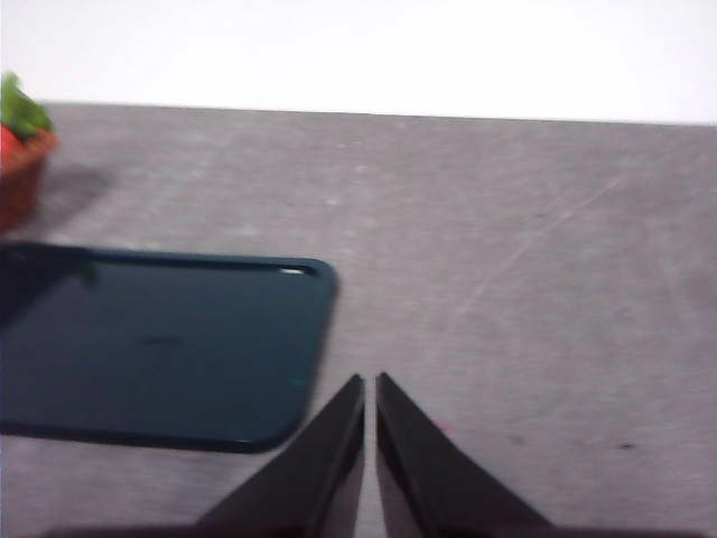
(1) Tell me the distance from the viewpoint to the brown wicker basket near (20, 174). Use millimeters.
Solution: 391 mm
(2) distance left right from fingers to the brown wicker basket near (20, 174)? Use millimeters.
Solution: left 268 mm
